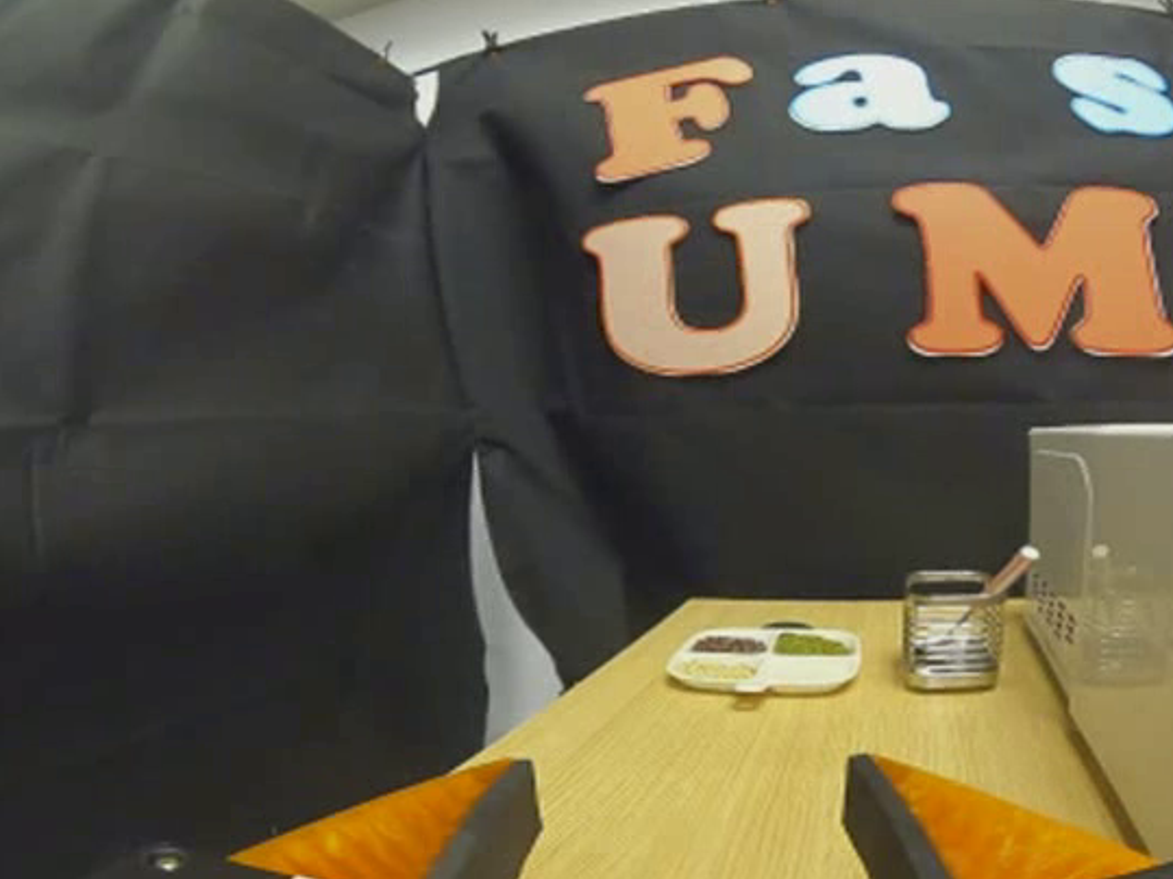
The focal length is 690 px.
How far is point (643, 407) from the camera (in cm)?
99.1
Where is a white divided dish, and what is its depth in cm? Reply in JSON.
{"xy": [767, 658], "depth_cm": 60.3}
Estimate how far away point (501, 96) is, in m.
1.043
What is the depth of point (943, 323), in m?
0.844
